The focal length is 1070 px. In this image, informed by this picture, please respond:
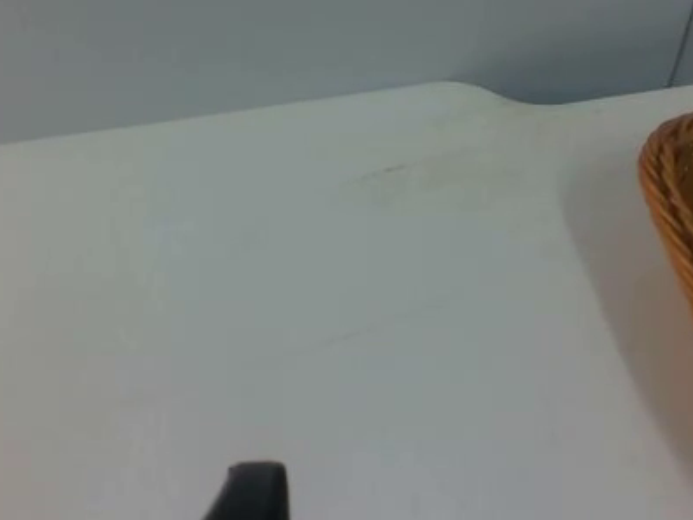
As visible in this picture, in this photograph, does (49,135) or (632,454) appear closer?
(632,454)

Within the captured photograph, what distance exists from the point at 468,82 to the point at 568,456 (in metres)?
0.231

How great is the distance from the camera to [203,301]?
0.517 meters

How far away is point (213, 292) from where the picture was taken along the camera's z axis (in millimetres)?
520

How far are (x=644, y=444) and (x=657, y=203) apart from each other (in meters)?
0.106

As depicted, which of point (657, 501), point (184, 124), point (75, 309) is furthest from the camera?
point (184, 124)

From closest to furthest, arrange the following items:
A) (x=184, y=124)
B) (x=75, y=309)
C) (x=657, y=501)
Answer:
(x=657, y=501) → (x=75, y=309) → (x=184, y=124)

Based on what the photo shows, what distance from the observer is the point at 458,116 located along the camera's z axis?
1.902ft

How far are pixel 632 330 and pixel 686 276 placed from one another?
5.1 cm

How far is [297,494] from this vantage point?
0.461 meters

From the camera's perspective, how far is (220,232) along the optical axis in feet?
1.772

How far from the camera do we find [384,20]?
551mm

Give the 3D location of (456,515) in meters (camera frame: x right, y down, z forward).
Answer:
(0.046, 0.107, 0.454)

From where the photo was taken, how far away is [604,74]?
623mm

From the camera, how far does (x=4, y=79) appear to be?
1.756 ft

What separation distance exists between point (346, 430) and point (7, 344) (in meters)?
0.167

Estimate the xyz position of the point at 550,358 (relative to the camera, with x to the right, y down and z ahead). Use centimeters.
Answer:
(9.3, 4.5, 49.5)

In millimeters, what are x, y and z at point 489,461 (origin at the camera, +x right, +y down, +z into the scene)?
(62, 87, 467)

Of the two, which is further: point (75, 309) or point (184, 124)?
point (184, 124)

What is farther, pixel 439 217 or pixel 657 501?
pixel 439 217

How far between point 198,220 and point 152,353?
7.9 cm

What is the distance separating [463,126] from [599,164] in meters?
0.074

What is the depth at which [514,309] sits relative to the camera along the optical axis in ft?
1.673
